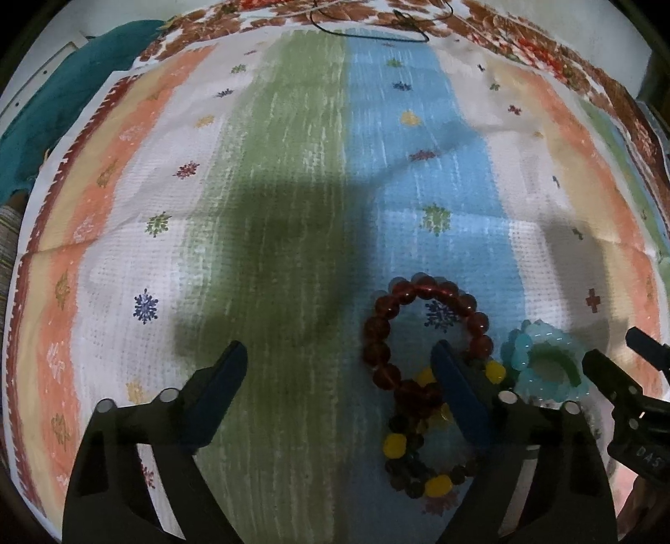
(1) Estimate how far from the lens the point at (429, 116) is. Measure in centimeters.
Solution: 19.1 centimeters
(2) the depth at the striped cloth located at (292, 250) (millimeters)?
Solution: 147 millimeters
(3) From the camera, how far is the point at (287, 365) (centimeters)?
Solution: 12.6 centimeters
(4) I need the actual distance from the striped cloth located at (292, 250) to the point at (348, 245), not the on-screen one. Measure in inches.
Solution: 1.3 inches
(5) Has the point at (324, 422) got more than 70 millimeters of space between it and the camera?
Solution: Yes
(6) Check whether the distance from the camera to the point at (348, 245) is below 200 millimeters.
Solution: Yes
